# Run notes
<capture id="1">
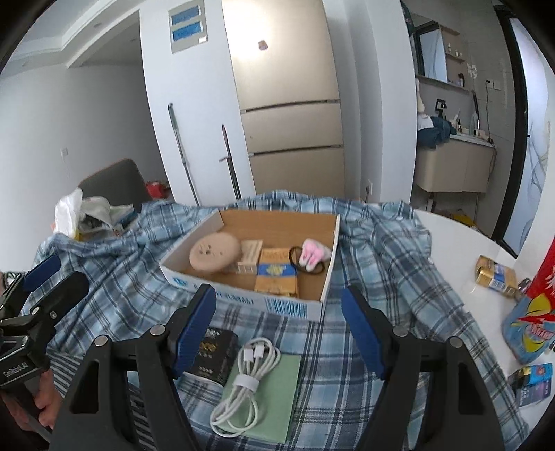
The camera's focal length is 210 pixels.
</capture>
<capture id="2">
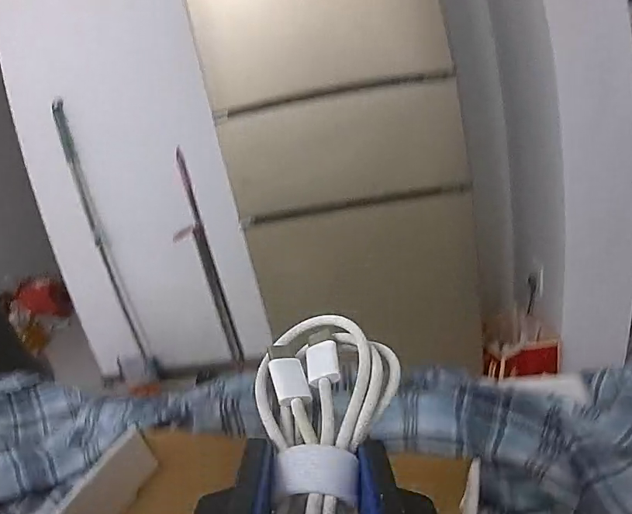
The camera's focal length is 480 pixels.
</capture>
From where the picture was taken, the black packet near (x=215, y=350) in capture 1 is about 0.189 m away.
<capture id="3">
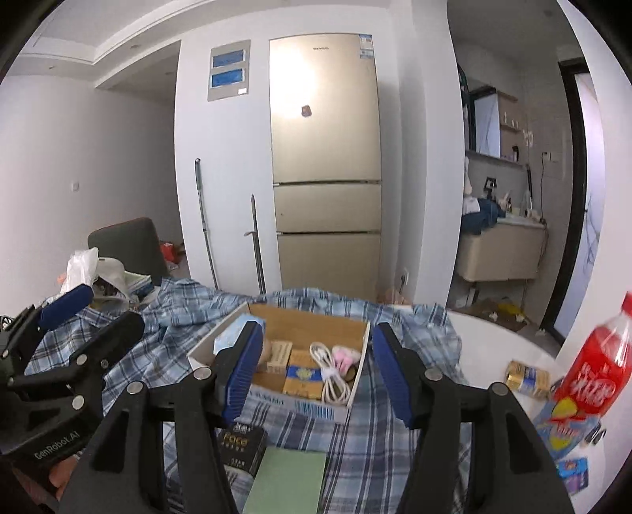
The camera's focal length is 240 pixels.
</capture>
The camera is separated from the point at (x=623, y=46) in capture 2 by 0.901 m.
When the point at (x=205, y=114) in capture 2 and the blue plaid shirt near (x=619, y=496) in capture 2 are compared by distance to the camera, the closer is the blue plaid shirt near (x=619, y=496) in capture 2.
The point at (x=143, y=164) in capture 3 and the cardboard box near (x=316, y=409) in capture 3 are 3.389 m apart.
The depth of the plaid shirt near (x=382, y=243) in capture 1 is 0.283 m.
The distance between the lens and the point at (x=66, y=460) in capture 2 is 0.326 m.
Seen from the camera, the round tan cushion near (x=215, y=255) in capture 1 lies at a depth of 0.297 m.
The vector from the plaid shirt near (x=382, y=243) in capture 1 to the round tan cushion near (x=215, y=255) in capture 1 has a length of 0.241 m.
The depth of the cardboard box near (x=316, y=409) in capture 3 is 0.251 m.
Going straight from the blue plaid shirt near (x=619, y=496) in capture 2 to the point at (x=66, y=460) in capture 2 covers 0.392 m.
